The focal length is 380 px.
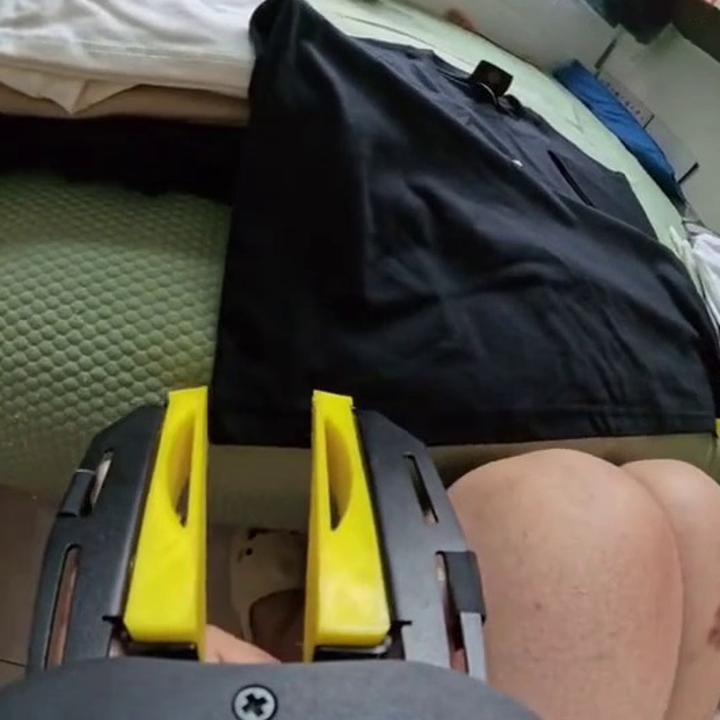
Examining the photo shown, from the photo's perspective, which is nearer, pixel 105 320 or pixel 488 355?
pixel 105 320

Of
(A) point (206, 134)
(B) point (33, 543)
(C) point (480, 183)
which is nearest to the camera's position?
(A) point (206, 134)

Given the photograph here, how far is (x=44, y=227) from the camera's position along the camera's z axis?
0.167 meters

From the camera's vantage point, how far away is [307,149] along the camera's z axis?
21.4 cm

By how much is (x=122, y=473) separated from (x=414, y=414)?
183mm

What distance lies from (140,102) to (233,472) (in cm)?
22.8

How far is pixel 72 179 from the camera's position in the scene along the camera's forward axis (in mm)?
189

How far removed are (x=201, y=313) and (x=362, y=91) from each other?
0.665 feet

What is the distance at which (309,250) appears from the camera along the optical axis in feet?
0.725

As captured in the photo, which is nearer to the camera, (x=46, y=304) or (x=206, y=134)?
(x=46, y=304)

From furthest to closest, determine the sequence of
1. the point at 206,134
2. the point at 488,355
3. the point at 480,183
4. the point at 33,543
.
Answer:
1. the point at 33,543
2. the point at 480,183
3. the point at 488,355
4. the point at 206,134

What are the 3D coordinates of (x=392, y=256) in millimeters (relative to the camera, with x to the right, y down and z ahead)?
(23, -67, 250)

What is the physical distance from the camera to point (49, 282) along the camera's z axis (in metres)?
0.159

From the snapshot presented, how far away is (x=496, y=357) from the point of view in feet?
0.858

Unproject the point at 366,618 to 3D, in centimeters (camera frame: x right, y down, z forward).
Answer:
(0.4, 4.8, 6.2)

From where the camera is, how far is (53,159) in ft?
0.580

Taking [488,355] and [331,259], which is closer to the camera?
[331,259]

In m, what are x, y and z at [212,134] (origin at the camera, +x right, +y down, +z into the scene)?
(-0.081, -0.141, 0.202)

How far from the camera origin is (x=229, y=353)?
0.644 ft

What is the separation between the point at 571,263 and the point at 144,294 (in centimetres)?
38.1

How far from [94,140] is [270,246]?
0.131m

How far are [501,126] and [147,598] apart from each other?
0.631m

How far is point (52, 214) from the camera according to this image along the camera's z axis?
17.3cm
